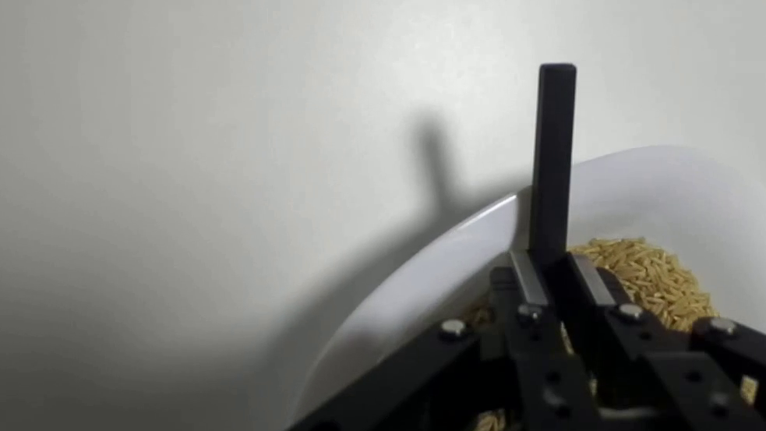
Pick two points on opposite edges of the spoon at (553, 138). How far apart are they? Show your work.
Physical size ≈ 5.6 cm
Endpoints: (546, 266), (558, 63)
Apparent size = √((558 − 546)² + (266 − 63)²) = 203 px
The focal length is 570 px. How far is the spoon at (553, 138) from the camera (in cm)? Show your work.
Depth = focal length × physical size / apparent size = 570 × 5.6 / 203 = 15.7 cm
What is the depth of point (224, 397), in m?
0.184
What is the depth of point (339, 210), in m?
0.192
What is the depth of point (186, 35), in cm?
17.0
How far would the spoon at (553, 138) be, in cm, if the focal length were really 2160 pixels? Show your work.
Depth = focal length × physical size / apparent size = 2160 × 5.6 / 203 = 59.6 cm
